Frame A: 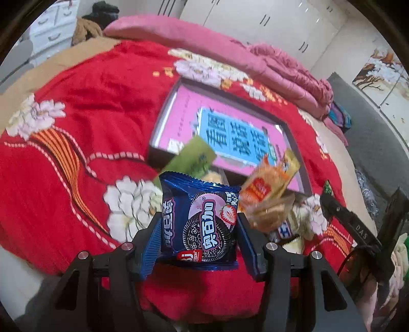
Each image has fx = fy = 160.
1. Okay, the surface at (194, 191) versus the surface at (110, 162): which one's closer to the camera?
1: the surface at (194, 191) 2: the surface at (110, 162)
1
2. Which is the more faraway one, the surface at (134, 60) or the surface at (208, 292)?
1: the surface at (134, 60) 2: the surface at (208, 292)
1
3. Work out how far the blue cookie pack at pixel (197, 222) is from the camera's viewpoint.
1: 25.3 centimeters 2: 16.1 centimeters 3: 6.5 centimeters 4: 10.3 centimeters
4
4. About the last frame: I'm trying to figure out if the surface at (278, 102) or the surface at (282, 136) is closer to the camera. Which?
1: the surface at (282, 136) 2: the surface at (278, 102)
1
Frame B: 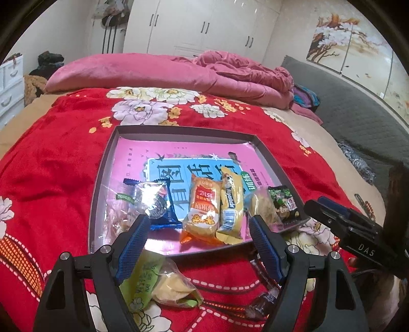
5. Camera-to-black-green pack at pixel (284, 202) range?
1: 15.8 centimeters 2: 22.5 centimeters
2
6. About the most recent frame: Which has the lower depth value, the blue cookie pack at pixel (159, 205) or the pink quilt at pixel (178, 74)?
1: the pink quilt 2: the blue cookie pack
2
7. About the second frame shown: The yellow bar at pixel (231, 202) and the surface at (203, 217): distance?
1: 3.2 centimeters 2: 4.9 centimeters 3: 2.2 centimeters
2
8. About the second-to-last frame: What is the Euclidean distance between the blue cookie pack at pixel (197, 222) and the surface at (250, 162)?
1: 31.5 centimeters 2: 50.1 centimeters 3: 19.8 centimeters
3
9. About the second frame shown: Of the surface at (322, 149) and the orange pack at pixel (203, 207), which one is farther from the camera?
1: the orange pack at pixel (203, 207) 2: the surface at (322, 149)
2
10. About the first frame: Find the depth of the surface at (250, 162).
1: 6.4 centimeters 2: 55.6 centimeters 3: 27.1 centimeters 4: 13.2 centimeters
3
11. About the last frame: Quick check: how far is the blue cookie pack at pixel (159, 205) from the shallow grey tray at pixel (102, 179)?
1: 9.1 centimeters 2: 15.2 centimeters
1
